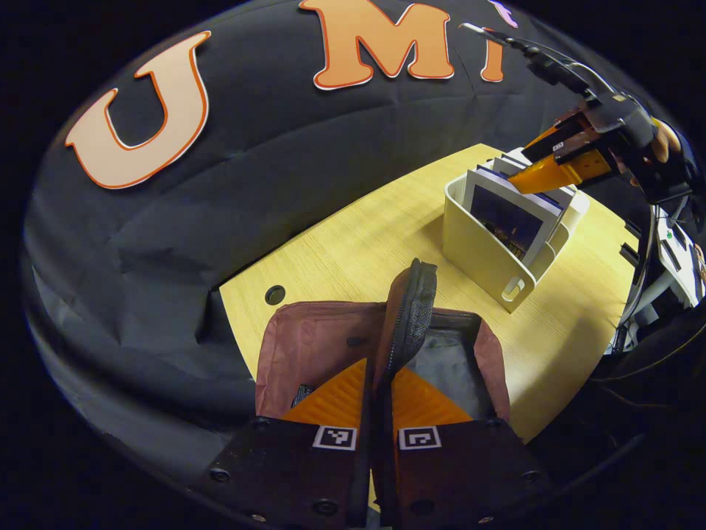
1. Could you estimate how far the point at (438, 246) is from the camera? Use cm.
52.9 centimetres or so.
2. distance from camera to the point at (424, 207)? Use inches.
Its depth is about 24.0 inches.
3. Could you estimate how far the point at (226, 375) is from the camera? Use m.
I'd estimate 0.489 metres.
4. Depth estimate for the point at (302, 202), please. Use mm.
537 millimetres or so.
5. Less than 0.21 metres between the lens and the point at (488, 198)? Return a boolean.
false
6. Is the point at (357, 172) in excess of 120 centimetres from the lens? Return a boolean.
false
